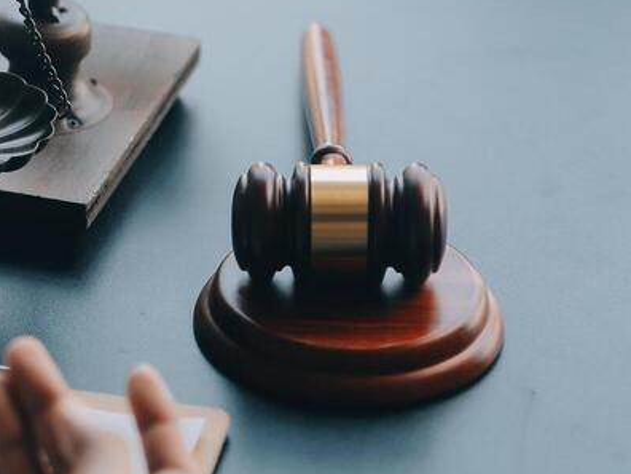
Distance of pixel (469, 43) from the lens?

Close to 1330mm.

Please determine how far apart the round wooden sound block located at (352, 337) and pixel (469, 43) are.

Looks like 290mm.

How far into the scene is the round wooden sound block located at (352, 337), counting from the camera?

The camera is 1081mm from the round wooden sound block located at (352, 337).

